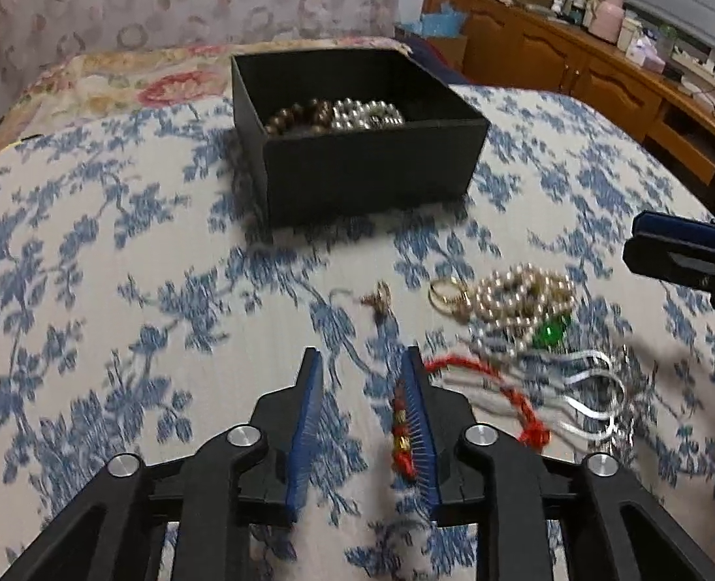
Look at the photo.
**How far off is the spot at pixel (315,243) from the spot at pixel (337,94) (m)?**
0.145 m

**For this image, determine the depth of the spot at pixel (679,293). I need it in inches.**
8.6 in

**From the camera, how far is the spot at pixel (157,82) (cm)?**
94.8 cm

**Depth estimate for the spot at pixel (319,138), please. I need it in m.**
0.172 m

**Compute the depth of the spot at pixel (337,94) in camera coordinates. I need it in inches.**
11.1 in

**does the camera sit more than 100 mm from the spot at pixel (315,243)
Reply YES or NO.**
YES

